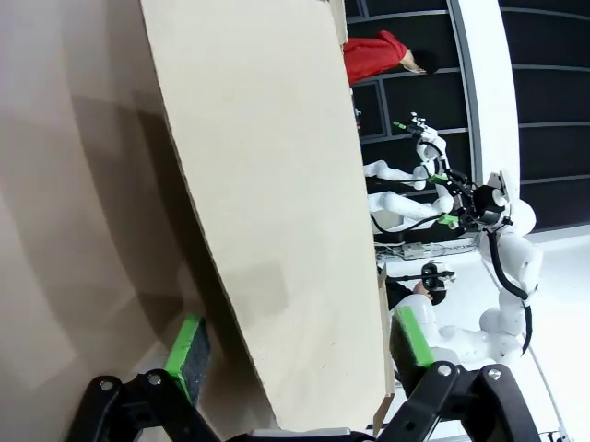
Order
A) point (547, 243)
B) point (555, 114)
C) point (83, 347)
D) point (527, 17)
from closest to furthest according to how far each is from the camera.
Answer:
point (83, 347)
point (527, 17)
point (555, 114)
point (547, 243)

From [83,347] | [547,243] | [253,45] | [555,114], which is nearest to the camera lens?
[83,347]

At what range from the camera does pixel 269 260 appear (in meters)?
0.139

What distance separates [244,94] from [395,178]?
278.2cm

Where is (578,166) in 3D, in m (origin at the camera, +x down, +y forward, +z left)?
(-0.939, 3.802, -4.443)

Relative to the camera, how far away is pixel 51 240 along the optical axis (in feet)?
0.308

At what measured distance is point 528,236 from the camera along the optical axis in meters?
4.444

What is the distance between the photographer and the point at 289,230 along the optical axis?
15.0cm

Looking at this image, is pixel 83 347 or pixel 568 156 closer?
pixel 83 347

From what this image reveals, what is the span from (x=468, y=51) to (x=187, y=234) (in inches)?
182.39

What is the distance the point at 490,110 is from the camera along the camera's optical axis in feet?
12.374

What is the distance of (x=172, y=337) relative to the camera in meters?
0.154

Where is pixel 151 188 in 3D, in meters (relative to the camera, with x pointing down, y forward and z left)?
(-0.019, 0.155, 0.071)

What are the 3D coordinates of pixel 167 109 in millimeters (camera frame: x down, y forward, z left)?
(-37, 96, 40)

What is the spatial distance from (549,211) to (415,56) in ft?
13.377

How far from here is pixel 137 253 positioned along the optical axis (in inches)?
5.49

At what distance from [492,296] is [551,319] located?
3.331 ft

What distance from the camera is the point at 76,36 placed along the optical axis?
0.343ft

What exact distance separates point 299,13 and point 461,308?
4.667 meters

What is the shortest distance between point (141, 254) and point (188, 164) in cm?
6.2

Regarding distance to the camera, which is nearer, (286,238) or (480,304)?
(286,238)

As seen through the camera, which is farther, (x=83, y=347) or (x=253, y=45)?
(x=253, y=45)

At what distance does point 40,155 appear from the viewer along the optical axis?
0.091m
